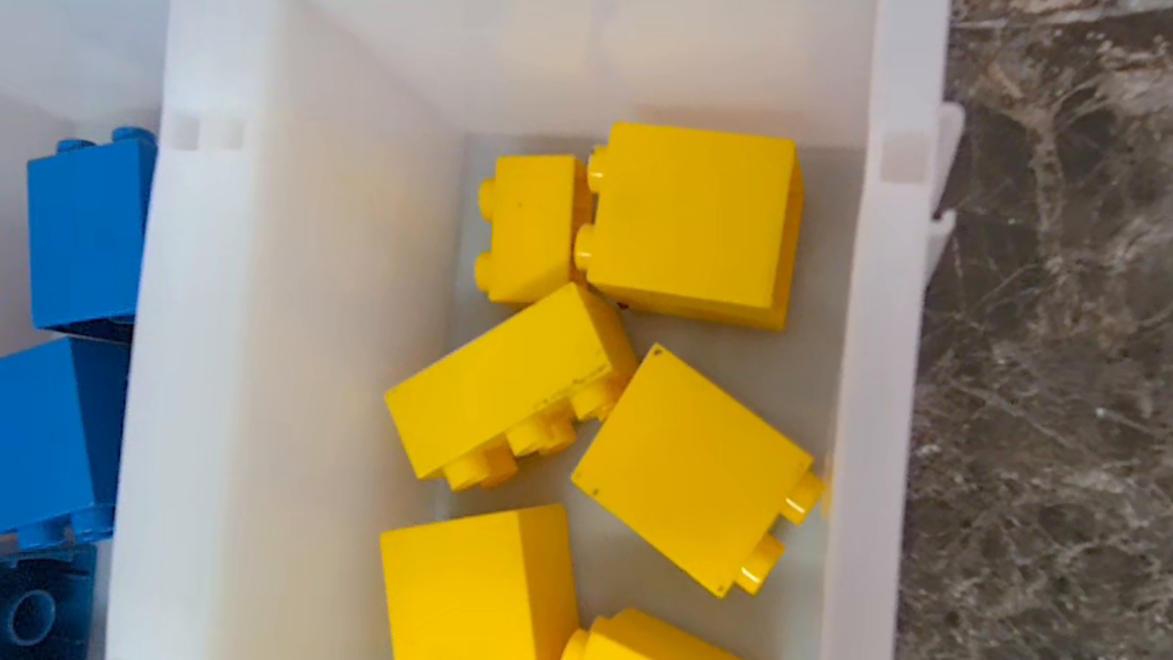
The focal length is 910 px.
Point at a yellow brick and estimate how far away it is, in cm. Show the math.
Position in the image: (689, 469)
Opposite edges: (612, 411), (769, 530)
Span in the image = √((769 - 612)² + (530 - 411)²) = 197 px
Real span ≈ 3.8 cm
Depth = focal length · real span / span in the image = 910 · 3.8 / 197 = 17.6 cm
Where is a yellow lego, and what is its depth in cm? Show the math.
Position in the image: (500, 402)
Opposite edges: (481, 334), (552, 452)
Span in the image = √((552 - 481)² + (452 - 334)²) = 138 px
Real span ≈ 2.7 cm
Depth = focal length · real span / span in the image = 910 · 2.7 / 138 = 17.8 cm
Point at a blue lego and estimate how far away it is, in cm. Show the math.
Position in the image: (95, 183)
Opposite edges: (70, 333), (94, 146)
Span in the image = √((94 - 70)² + (333 - 146)²) = 189 px
Real span ≈ 4.1 cm
Depth = focal length · real span / span in the image = 910 · 4.1 / 189 = 19.7 cm
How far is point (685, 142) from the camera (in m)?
0.184
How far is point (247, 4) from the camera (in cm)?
15.5
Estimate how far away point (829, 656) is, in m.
0.131
